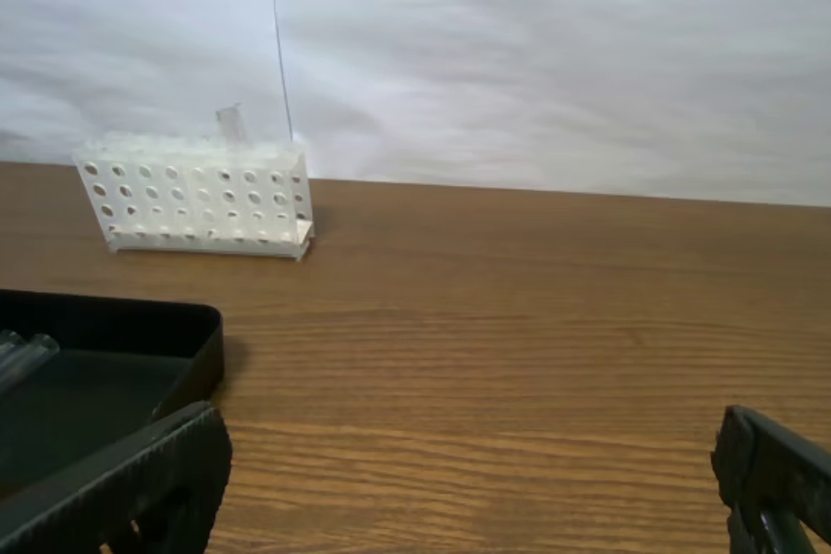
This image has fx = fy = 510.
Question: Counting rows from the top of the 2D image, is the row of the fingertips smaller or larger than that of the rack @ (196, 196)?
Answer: larger

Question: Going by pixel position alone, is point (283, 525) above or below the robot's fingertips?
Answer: below

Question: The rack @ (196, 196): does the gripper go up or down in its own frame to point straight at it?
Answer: down

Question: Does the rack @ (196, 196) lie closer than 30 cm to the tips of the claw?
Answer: no

